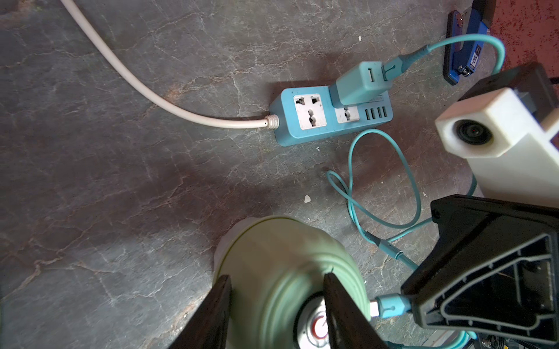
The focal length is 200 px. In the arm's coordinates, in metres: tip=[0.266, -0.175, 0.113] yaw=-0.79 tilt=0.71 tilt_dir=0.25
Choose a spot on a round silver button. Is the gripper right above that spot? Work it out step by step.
Round silver button: pixel (314, 327)
Going straight down, the gripper lands at: (277, 283)
Gap right in the image ≈ 0.014 m
Gap up in the image ≈ -0.017 m
Image right, in the arm's axes = (cos(yaw), sin(yaw)) = (cos(-0.79), sin(-0.79)) = (0.704, -0.710)
Image up, in the arm's axes = (-sin(yaw), cos(yaw)) = (0.710, 0.704)
Move = gap right × image right + gap up × image up = 0.014 × (0.704, -0.710) + (-0.017) × (0.710, 0.704) = (-0.002, -0.022) m
New position = tip + move = (0.266, -0.175) + (-0.002, -0.022) = (0.264, -0.197) m
Length of the move = √((-0.002)² + (-0.022)²) = 0.022 m
Lined up (within 0.02 m)? 0.022 ≥ 0.02, so no
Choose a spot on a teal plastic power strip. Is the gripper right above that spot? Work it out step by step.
Teal plastic power strip: pixel (318, 121)
Going straight down, the gripper lands at: (277, 283)
Gap right in the image ≈ 0.079 m
Gap up in the image ≈ 0.115 m
Image right, in the arm's axes = (cos(yaw), sin(yaw)) = (cos(-0.79), sin(-0.79)) = (0.704, -0.710)
Image up, in the arm's axes = (-sin(yaw), cos(yaw)) = (0.710, 0.704)
Move = gap right × image right + gap up × image up = 0.079 × (0.704, -0.710) + 0.115 × (0.710, 0.704) = (0.137, 0.025) m
New position = tip + move = (0.266, -0.175) + (0.137, 0.025) = (0.403, -0.150) m
Length of the move = √(0.137² + 0.025²) = 0.139 m
Lined up (within 0.02 m)? 0.139 ≥ 0.02, so no
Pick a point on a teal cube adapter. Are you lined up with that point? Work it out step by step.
Teal cube adapter: pixel (360, 83)
Going straight down, the gripper lands at: (277, 283)
Gap right in the image ≈ 0.097 m
Gap up in the image ≈ 0.138 m
Image right, in the arm's axes = (cos(yaw), sin(yaw)) = (cos(-0.79), sin(-0.79)) = (0.704, -0.710)
Image up, in the arm's axes = (-sin(yaw), cos(yaw)) = (0.710, 0.704)
Move = gap right × image right + gap up × image up = 0.097 × (0.704, -0.710) + 0.138 × (0.710, 0.704) = (0.166, 0.028) m
New position = tip + move = (0.266, -0.175) + (0.166, 0.028) = (0.432, -0.147) m
Length of the move = √(0.166² + 0.028²) = 0.168 m
Lined up (within 0.02 m)? 0.168 ≥ 0.02, so no
